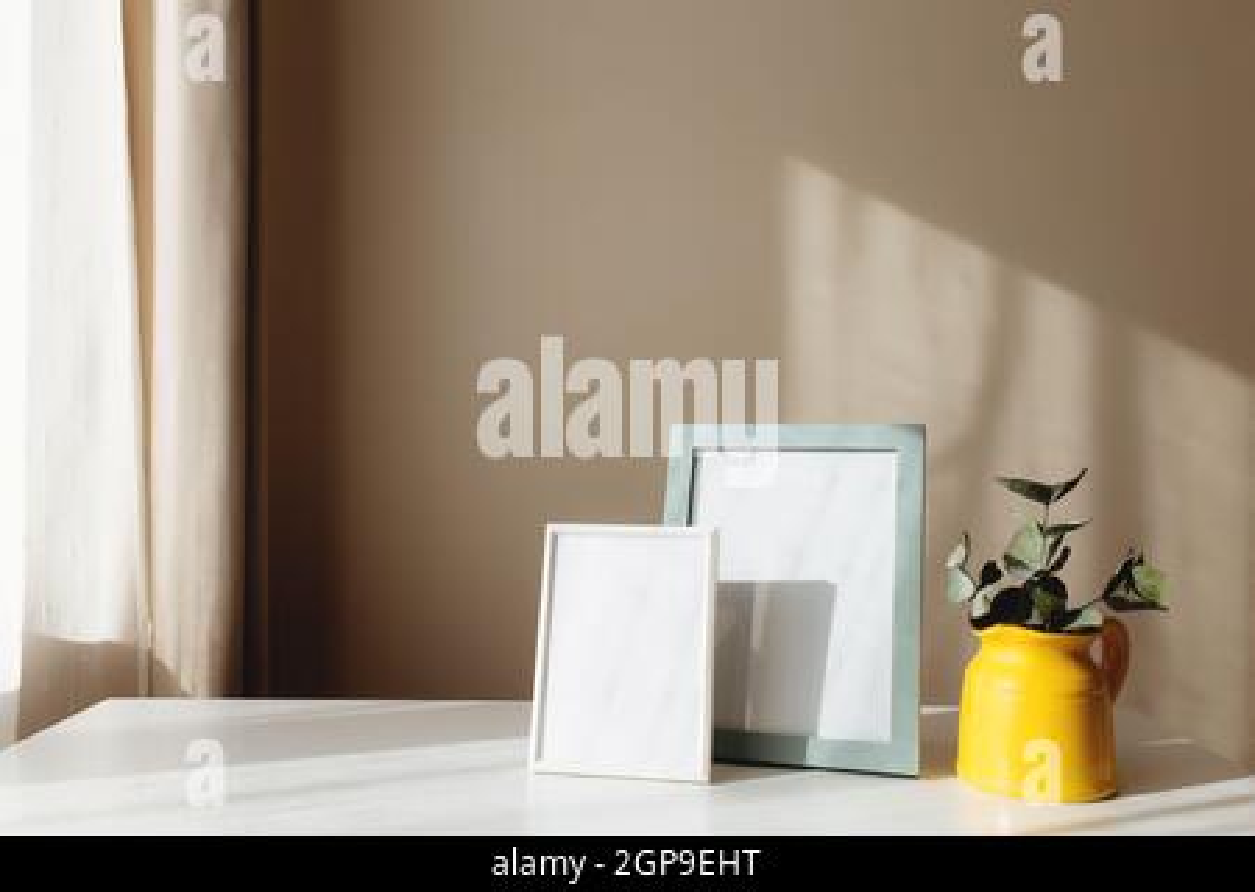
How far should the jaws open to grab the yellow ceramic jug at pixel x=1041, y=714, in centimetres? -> Approx. 11.4 centimetres
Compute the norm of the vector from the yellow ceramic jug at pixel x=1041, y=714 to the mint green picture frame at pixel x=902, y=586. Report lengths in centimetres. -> Approx. 14.0 centimetres
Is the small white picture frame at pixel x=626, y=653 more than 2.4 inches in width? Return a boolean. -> True
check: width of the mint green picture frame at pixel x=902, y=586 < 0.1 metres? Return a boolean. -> False
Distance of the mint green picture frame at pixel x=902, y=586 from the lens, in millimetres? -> Approx. 1271 millimetres
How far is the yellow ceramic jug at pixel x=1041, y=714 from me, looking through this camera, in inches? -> Approx. 47.3 inches
